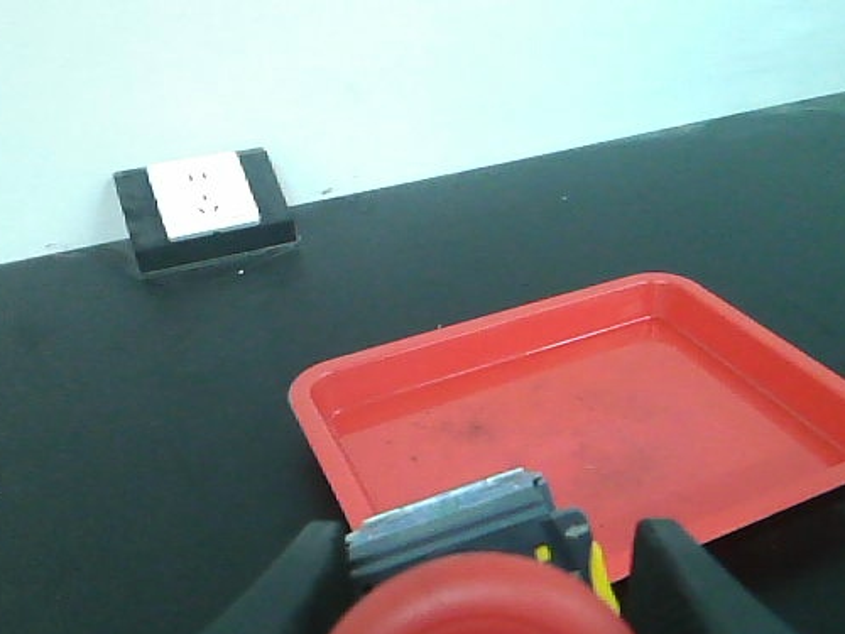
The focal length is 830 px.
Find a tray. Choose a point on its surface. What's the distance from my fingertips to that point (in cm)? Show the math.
Where the fingertips would meet: pixel (501, 576), depth ≈ 12.0 cm
Tray: pixel (637, 389), depth ≈ 60.3 cm
Forward = object depth - fingertip depth = 60.3 - 12.0 = 48.3 cm
Right of the fingertips ≈ 10.0 cm
Down from the fingertips ≈ -1.4 cm
Total distance = sqrt(forward^2 + right^2 + down^2) = sqrt(48.3^2 + 10.0^2 + (-1.4)^2) = 49.3 cm
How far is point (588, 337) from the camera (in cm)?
66.5
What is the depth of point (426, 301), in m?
0.726
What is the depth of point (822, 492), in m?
0.468
